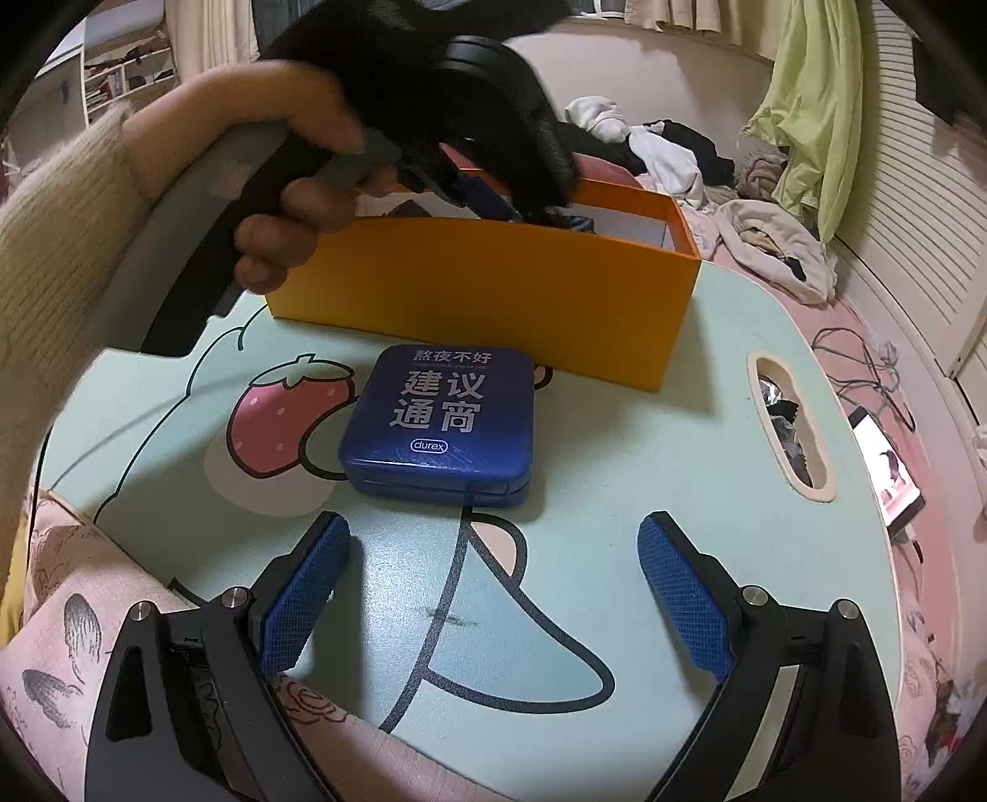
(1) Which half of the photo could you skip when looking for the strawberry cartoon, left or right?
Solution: right
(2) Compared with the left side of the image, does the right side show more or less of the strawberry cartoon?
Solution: less
